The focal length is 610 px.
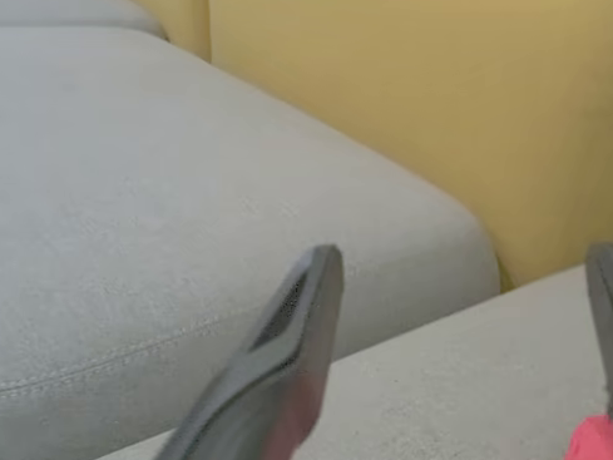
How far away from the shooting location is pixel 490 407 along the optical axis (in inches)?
14.24

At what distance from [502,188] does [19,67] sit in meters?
0.738

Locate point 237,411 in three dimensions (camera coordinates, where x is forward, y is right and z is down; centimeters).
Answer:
(7.8, -0.8, 2.2)

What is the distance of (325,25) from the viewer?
1.038m

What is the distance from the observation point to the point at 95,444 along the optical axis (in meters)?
0.489

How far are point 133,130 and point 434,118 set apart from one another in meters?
0.373

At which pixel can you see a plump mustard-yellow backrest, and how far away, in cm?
[473,49], 72.7 cm

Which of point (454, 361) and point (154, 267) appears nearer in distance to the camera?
point (454, 361)

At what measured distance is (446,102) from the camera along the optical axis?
2.577 feet

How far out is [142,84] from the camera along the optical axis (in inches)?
38.55

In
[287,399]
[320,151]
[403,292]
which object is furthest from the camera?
[320,151]

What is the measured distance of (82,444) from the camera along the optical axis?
48.5 cm

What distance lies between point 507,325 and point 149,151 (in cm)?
46.3

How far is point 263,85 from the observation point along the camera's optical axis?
4.221 feet

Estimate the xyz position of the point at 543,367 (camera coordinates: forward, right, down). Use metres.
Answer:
(0.398, 0.160, 0.096)

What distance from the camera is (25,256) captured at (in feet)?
1.843

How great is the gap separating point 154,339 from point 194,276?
0.064 metres

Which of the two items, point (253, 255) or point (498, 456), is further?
point (253, 255)
